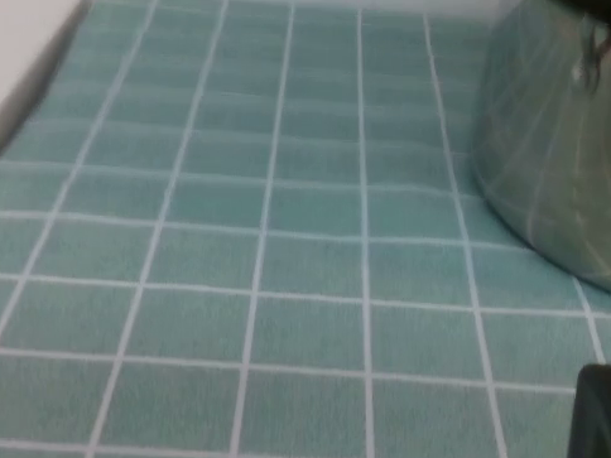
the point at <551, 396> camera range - 0.29 meters
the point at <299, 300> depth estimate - 0.33 meters
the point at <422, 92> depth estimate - 0.47 meters
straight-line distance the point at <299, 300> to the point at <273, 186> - 0.08 meters
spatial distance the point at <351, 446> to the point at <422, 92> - 0.26 meters
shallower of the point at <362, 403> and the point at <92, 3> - The point at <362, 403>
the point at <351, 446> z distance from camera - 0.27 meters
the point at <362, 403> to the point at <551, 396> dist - 0.07 meters
